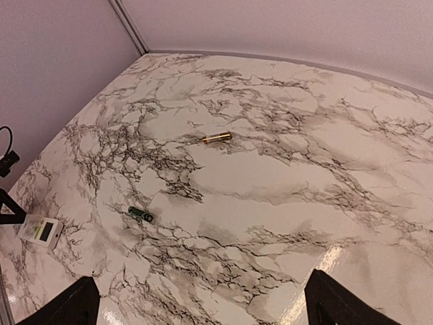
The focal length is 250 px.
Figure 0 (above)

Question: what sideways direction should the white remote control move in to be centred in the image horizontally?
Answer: right

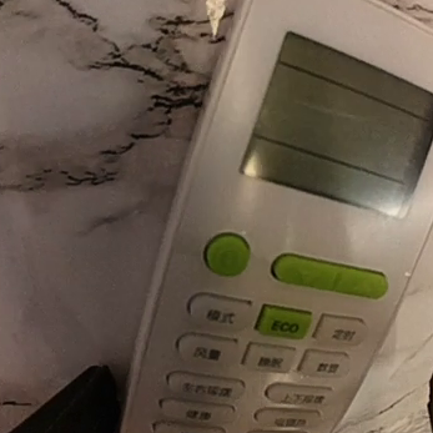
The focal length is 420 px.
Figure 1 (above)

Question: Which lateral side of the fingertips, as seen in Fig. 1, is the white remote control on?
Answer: right

